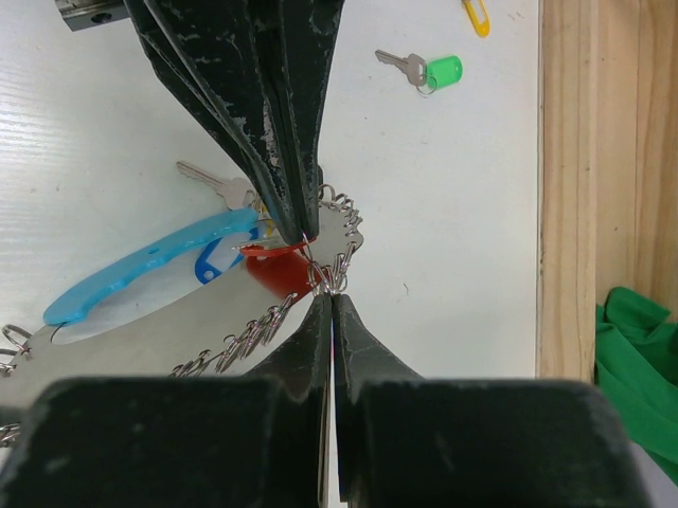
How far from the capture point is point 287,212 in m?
0.136

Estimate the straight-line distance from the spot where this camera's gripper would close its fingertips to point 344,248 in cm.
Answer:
3.5

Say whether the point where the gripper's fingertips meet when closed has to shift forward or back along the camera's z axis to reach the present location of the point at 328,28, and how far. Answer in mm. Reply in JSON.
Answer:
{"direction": "back", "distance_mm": 53}

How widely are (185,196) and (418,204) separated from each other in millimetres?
187

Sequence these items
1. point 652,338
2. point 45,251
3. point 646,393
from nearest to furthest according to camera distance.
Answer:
point 45,251, point 646,393, point 652,338

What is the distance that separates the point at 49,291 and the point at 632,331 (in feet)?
1.900

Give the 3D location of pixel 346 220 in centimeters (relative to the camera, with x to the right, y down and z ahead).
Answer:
(0.4, -1.6, 19.4)

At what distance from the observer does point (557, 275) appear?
1.374 ft

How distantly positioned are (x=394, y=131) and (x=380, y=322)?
0.497 ft

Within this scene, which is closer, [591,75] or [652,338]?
[591,75]

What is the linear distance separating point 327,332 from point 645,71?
645 millimetres

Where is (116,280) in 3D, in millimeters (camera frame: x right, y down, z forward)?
(-118, 14, 217)

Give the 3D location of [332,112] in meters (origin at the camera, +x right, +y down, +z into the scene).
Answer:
(-0.005, -0.103, 0.297)

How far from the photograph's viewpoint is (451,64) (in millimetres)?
356

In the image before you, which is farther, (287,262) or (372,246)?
(372,246)

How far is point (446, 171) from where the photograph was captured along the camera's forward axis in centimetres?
36.1

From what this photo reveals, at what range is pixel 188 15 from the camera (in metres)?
0.080

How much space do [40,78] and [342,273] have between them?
0.182 meters

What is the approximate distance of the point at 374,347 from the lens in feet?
0.312

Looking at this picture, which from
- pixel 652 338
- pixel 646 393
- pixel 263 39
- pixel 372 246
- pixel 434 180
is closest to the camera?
pixel 263 39

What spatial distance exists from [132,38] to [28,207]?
0.107 m

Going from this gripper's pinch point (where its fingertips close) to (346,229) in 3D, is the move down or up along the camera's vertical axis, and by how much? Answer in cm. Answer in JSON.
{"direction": "up", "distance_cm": 2.9}

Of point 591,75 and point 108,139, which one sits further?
point 591,75

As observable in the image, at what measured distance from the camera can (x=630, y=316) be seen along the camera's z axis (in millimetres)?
500

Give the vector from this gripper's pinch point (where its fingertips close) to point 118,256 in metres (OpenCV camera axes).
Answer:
(-0.119, -0.016, 0.076)

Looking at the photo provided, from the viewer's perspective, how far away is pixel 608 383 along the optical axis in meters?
0.386

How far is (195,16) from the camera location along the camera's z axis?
3.19 inches
